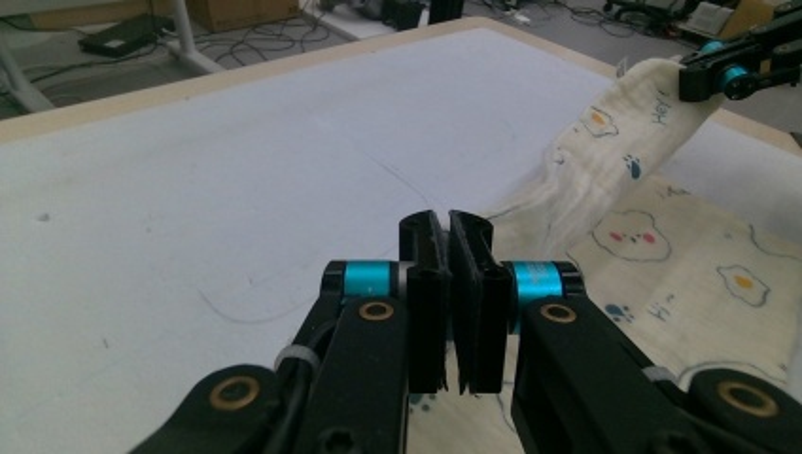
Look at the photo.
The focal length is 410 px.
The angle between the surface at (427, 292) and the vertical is 34 degrees.
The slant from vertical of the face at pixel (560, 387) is 5 degrees.
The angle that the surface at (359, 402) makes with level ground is 22 degrees.
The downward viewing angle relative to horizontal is 43 degrees.
